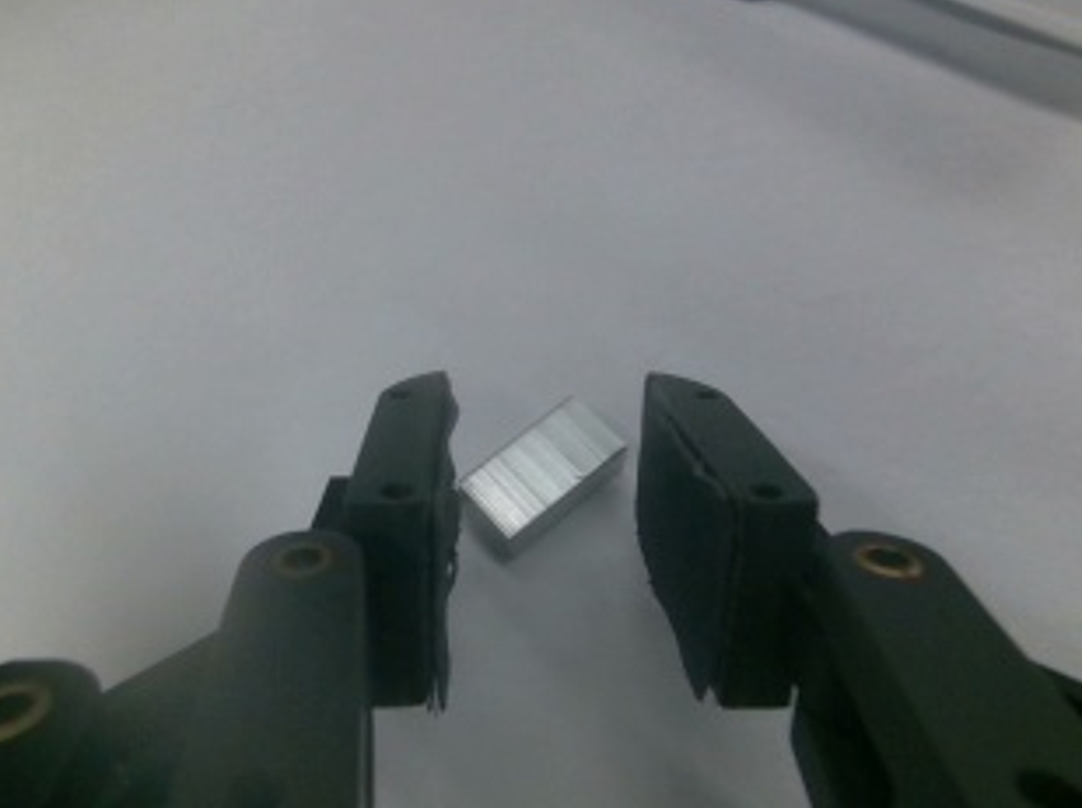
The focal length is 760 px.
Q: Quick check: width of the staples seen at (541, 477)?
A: 14 mm.
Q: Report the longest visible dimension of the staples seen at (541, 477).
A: 26 mm.
